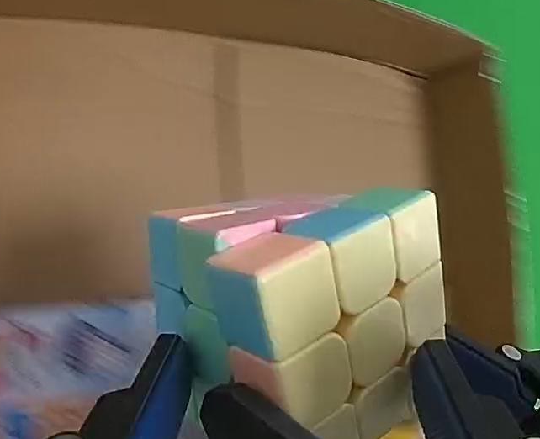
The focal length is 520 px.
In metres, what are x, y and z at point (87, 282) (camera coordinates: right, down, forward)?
(-0.092, 0.032, 0.249)

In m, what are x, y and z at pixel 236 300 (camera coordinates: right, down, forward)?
(-0.007, 0.016, 0.102)

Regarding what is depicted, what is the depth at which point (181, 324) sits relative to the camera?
125 mm

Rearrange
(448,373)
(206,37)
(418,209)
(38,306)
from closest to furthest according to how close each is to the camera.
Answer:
(448,373) < (418,209) < (38,306) < (206,37)

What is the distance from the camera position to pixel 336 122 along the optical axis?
1.103 feet

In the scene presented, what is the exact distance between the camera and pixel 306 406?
103mm

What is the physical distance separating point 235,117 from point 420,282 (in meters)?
0.202

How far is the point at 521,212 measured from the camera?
45.4 centimetres

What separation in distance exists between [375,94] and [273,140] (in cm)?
9.4

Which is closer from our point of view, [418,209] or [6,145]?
[418,209]

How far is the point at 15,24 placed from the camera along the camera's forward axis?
0.240m

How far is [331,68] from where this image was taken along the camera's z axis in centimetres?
33.9

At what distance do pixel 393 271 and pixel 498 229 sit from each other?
258 mm

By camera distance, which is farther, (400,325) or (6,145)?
(6,145)

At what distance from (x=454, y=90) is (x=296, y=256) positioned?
1.021 feet

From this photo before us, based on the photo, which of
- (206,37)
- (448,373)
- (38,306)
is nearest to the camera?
(448,373)

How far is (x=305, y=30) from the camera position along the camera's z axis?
303 mm

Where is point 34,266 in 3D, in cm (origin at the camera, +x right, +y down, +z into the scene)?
(-11.6, 2.3, 23.6)

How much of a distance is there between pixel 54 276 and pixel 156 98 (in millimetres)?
111

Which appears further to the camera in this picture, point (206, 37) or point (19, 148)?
point (206, 37)

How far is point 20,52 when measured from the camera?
242 mm

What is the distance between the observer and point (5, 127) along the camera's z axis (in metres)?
0.236

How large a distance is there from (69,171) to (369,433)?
199 millimetres
